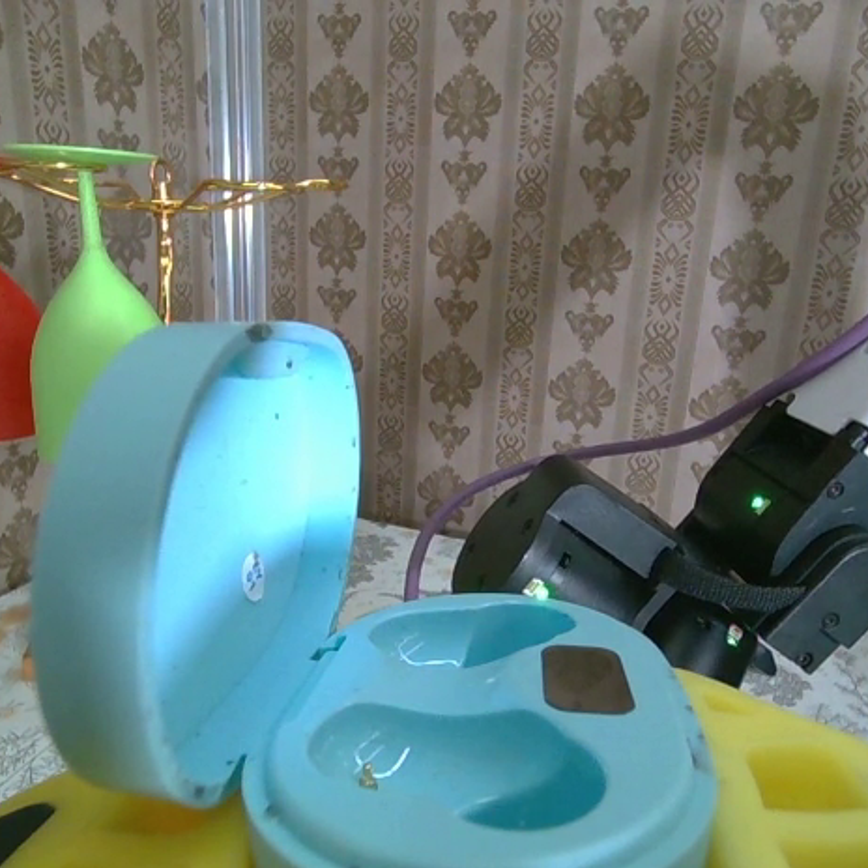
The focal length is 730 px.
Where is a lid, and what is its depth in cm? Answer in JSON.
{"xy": [201, 513], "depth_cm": 6.7}
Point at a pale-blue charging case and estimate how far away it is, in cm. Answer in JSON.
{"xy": [451, 747], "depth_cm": 6.7}
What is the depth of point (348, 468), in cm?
9.6
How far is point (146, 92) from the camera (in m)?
0.685
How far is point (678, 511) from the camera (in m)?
0.738
